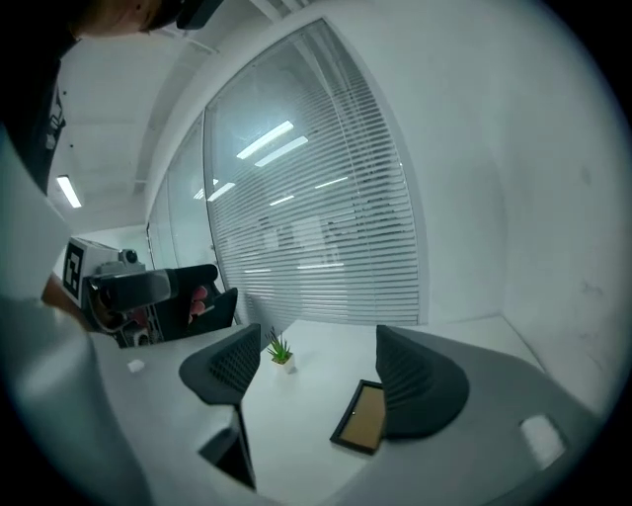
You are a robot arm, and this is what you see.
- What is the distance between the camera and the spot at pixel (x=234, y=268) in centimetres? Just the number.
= 83.5
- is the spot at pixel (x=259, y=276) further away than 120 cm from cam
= nope
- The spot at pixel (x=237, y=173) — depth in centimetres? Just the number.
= 69.7
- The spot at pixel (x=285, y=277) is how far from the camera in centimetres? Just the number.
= 66.9
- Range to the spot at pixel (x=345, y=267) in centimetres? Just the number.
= 53.9
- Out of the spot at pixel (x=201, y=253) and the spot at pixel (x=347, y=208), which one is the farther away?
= spot at pixel (x=201, y=253)
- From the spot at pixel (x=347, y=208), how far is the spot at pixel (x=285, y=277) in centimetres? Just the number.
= 40.2
